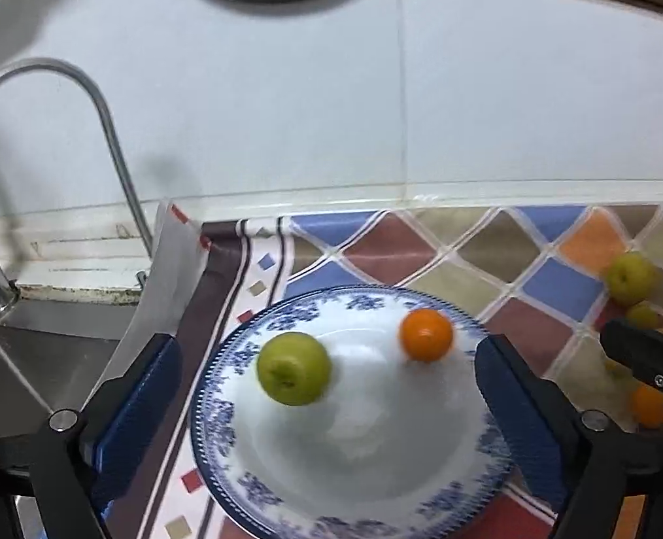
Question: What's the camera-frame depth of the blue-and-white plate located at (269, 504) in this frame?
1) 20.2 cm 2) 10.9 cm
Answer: 1

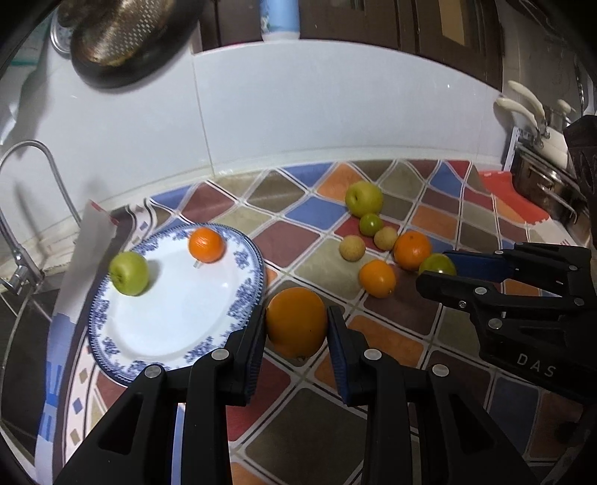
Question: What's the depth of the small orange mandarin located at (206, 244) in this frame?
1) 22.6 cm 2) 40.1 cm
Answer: 1

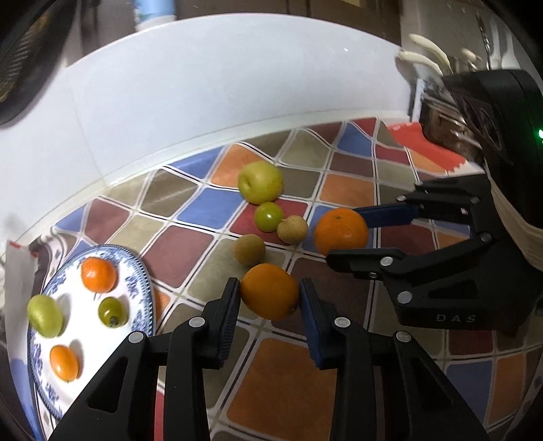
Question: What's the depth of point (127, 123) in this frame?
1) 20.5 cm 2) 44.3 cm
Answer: 1

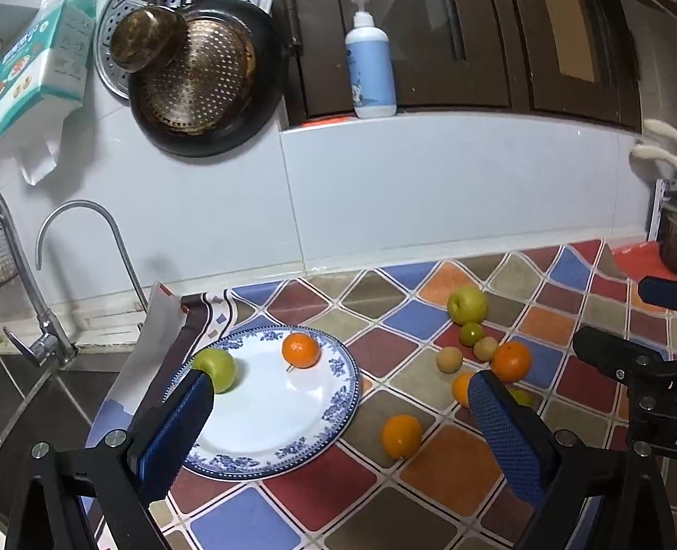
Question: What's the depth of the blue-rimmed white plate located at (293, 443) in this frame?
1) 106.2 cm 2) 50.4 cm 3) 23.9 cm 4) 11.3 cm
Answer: 3

